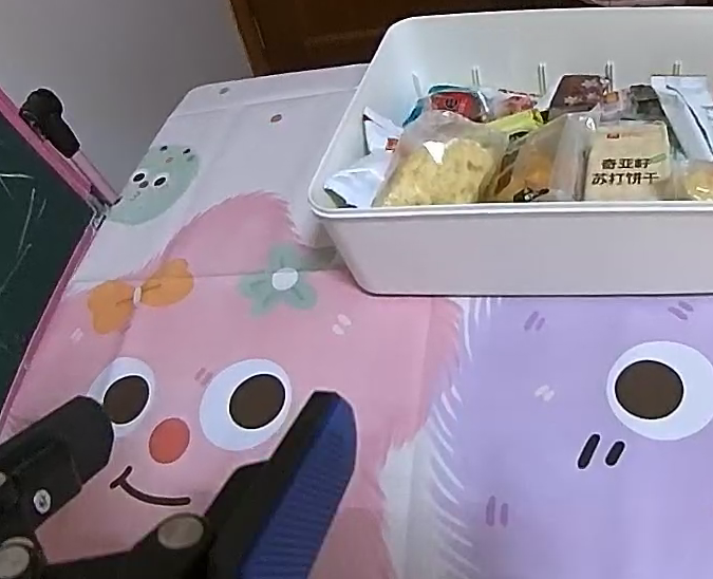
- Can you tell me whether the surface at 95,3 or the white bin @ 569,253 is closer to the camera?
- The white bin @ 569,253 is closer to the camera.
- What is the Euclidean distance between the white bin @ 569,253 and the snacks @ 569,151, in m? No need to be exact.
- I'd say 0.08m.
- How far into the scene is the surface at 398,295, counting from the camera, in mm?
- Depth: 444mm.
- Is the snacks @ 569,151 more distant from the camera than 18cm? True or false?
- True
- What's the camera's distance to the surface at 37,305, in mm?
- Maybe 751mm.
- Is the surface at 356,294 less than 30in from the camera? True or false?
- True
